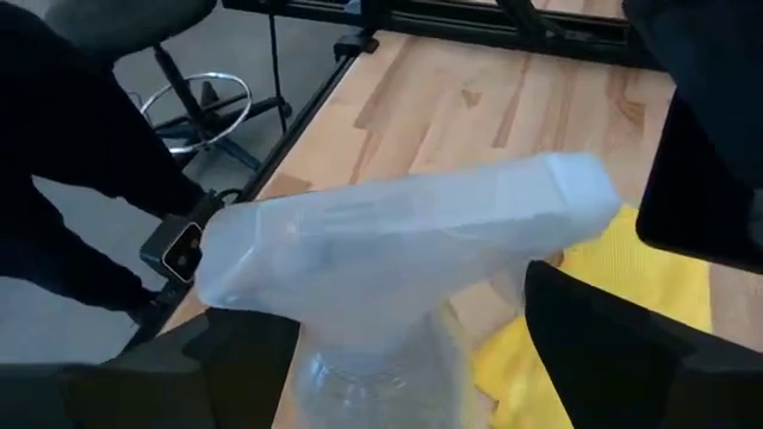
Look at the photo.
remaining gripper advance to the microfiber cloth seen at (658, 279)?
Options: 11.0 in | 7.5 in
7.5 in
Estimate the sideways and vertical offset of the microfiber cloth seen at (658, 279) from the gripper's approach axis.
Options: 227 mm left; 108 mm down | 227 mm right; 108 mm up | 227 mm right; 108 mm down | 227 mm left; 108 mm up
227 mm right; 108 mm down
